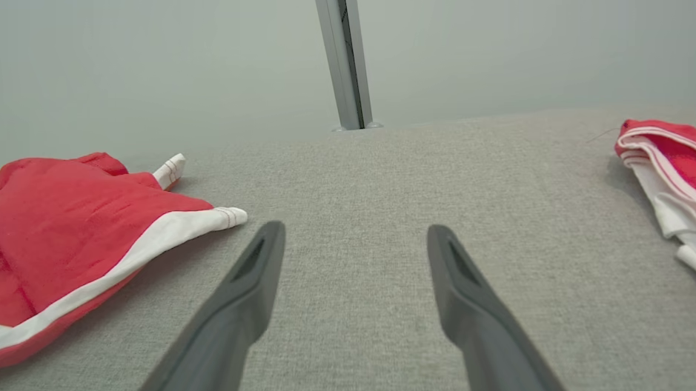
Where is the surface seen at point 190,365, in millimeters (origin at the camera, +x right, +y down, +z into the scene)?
(-28, 30, 63)

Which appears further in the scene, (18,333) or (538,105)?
(538,105)

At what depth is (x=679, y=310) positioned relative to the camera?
0.540ft

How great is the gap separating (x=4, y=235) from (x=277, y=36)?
530 mm

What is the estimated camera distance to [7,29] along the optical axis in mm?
702

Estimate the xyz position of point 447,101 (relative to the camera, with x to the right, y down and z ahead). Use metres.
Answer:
(0.182, -0.173, 0.672)

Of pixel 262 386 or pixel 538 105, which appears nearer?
pixel 262 386

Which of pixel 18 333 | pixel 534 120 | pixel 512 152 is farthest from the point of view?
pixel 534 120

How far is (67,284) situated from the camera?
22.0cm

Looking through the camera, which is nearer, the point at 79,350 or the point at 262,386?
the point at 262,386

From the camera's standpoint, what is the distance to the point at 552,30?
1.910ft

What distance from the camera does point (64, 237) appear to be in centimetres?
23.0

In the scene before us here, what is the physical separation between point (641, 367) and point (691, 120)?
30.3 centimetres

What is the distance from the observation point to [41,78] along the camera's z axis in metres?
0.752

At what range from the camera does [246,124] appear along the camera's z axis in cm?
74.9

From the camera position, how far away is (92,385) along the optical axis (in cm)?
18.6

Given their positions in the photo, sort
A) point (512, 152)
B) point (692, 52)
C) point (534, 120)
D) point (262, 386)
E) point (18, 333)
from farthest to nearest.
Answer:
point (692, 52) > point (534, 120) > point (512, 152) > point (18, 333) > point (262, 386)

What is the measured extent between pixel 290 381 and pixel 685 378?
0.569ft

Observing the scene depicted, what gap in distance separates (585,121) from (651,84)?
1.295 feet

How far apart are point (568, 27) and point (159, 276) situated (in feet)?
2.184

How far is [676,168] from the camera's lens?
219mm

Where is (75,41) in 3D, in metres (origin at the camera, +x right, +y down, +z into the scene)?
(-0.514, -0.291, 0.701)

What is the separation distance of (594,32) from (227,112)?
662mm
